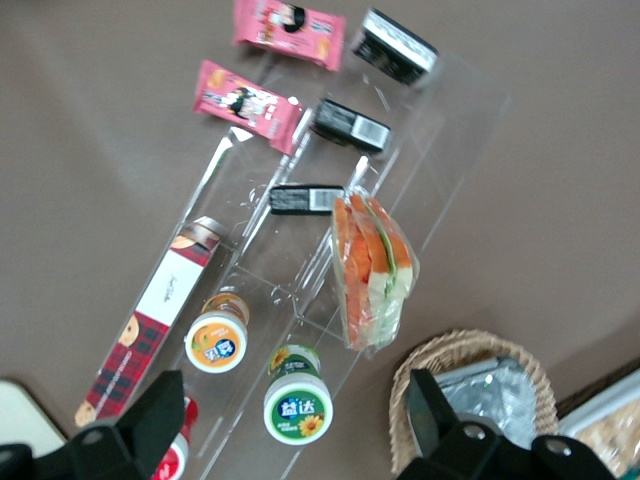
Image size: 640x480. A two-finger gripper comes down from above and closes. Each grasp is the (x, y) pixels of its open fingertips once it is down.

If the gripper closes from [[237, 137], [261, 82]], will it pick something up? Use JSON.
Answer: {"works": true}

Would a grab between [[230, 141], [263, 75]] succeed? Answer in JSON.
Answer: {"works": true}

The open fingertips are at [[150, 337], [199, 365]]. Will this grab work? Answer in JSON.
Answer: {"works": false, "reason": "finger_hits_object"}

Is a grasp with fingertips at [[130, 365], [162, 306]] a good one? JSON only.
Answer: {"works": false, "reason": "too_narrow"}

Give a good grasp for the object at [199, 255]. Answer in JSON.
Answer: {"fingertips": [[125, 313], [177, 339]]}

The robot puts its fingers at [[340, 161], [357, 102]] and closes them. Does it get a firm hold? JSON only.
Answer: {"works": true}

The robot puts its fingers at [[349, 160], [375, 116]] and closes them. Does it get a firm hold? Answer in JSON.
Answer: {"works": true}

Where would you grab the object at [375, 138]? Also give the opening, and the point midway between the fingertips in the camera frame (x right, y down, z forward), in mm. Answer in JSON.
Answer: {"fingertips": [[338, 156], [357, 107]], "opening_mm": 52, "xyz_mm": [24, -111, 391]}

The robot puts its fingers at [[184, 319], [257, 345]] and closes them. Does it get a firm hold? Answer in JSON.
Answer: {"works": true}

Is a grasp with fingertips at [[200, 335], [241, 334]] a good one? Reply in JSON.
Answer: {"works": false, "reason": "too_narrow"}

